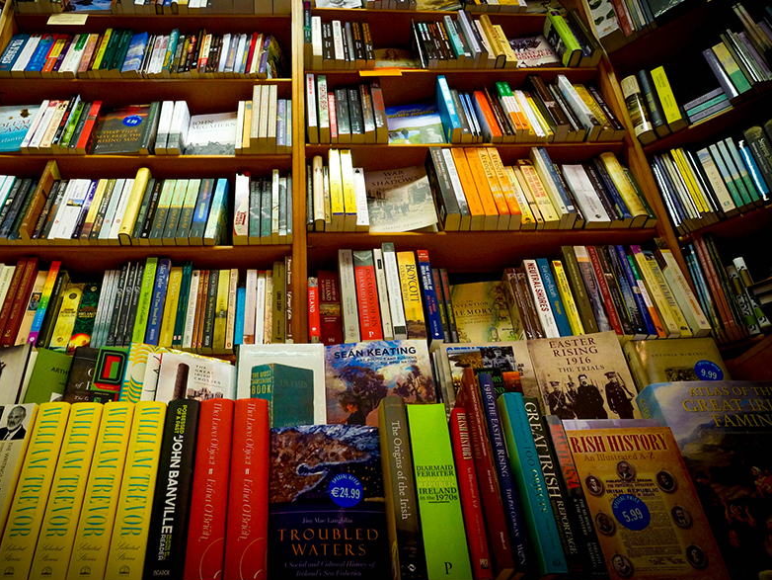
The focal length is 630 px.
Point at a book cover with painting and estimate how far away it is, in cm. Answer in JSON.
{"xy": [375, 377], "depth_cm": 119.9}
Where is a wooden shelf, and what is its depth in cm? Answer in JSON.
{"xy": [112, 256], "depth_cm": 146.1}
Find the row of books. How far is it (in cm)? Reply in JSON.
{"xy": [106, 307], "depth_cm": 139.3}
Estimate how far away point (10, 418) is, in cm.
101.5
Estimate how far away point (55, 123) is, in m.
1.581
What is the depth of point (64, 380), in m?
1.181
